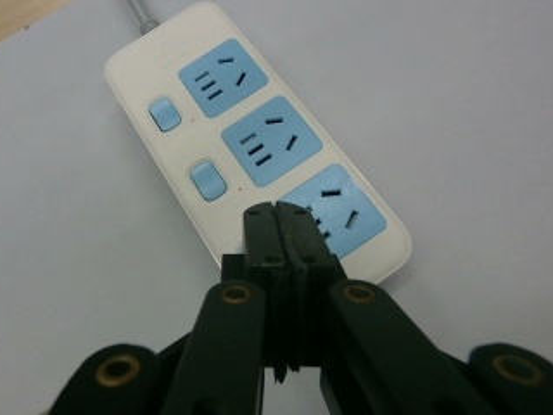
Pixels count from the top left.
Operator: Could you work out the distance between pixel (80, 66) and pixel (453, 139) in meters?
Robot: 0.220 m
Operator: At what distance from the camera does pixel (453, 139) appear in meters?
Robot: 0.192 m
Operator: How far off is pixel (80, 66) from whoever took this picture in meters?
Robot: 0.226 m
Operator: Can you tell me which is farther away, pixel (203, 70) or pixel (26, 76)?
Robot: Pixel (26, 76)
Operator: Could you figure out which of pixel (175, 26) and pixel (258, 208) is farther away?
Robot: Pixel (175, 26)
